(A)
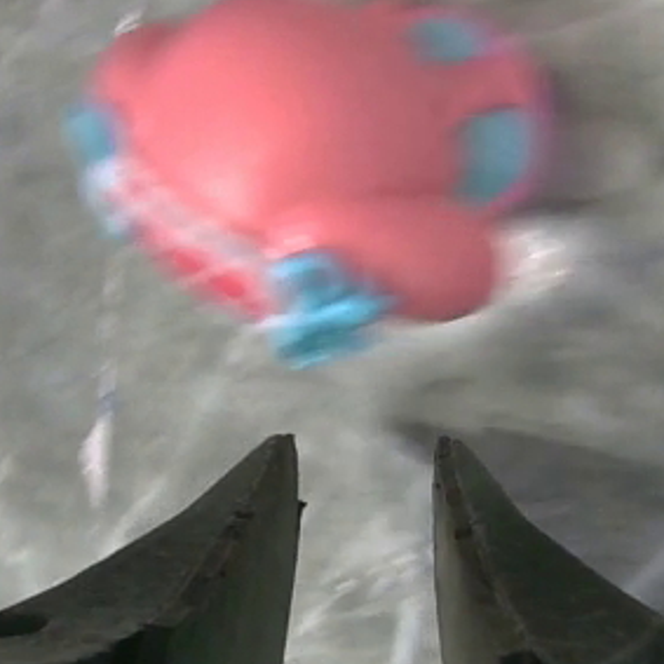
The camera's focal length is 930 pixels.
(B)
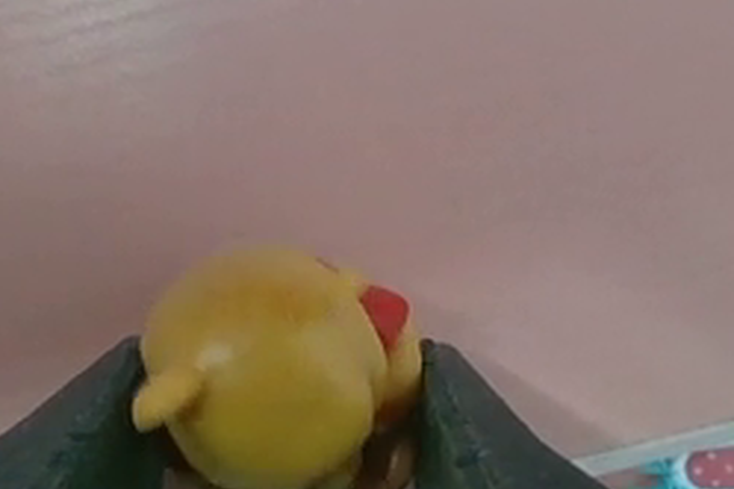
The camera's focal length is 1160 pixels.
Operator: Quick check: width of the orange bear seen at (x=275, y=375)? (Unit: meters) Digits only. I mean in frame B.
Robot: 0.027
